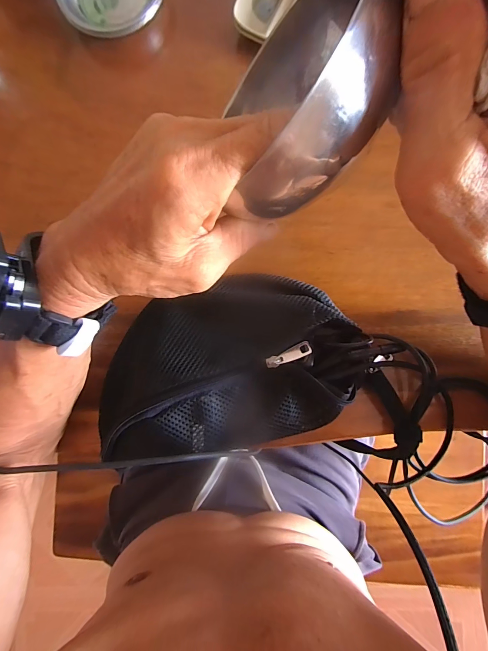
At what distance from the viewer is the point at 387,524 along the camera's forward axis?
1.851ft

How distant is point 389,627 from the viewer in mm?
228

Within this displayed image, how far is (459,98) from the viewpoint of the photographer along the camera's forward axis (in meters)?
0.11

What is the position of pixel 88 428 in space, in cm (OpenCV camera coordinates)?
(-17.4, 11.6, 35.9)

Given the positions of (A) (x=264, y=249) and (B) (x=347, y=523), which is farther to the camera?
(B) (x=347, y=523)

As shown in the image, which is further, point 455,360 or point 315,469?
point 315,469

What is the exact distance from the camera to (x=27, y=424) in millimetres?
255

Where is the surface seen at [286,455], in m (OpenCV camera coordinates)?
(0.066, 0.200, 0.491)

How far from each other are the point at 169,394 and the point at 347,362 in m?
0.17

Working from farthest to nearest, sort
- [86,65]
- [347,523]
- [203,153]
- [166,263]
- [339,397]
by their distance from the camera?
[347,523]
[86,65]
[339,397]
[166,263]
[203,153]

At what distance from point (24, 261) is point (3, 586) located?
200 millimetres

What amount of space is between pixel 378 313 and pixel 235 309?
0.15 meters

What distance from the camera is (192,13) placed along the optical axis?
0.37 meters

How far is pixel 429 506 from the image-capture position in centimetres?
57.5

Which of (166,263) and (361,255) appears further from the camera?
(361,255)

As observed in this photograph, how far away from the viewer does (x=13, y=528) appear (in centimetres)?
22.2

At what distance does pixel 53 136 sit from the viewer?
1.171ft

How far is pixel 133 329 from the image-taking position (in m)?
0.33

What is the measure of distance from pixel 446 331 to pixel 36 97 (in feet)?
1.68

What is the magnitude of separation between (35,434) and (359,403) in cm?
30.6

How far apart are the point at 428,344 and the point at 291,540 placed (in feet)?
0.85

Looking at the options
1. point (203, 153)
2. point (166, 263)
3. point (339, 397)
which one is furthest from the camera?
point (339, 397)

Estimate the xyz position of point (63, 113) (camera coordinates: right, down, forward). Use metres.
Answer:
(-0.201, -0.237, 0.357)
